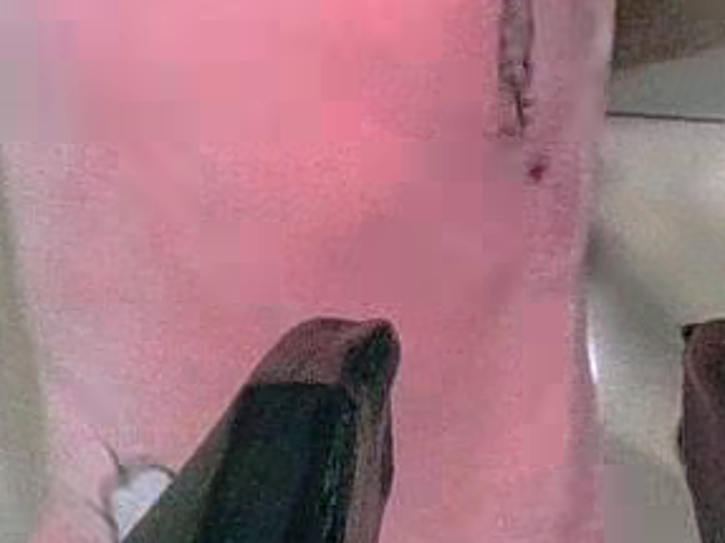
Prompt: which of pixel (549,263) and pixel (718,423) does the camera see from farther away
Response: pixel (549,263)

Prompt: Estimate, in the real 3D scene, the distance from pixel (481,246) to pixel (420,130). (Unit: meters)
Response: 0.055

Prompt: Quick check: how far is pixel (718,423) from pixel (195,142)? (Unit: meters)
Response: 0.307

Prompt: Let me know the depth of pixel (420,130). (Unit: meters)
Response: 0.365

Prompt: I'm wondering how far pixel (549,263) is from pixel (299,208). (Unit: meters)
Response: 0.103

Prompt: How far off is pixel (481,246) from whoever took this picture? (Unit: meters)
Response: 0.393

Prompt: depth from camera for pixel (195,142)
(Unit: meters)
Response: 0.376

